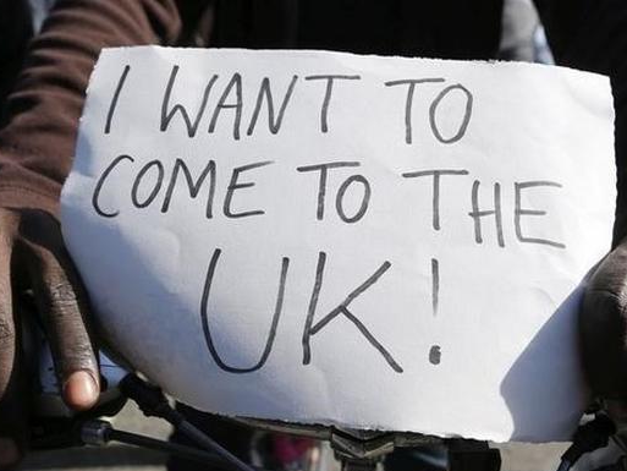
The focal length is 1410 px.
1. Determine the length of the white paper sign.
Around 24.5 centimetres.
2. What's the camera depth reading for the white paper sign?
Around 64.1 centimetres.
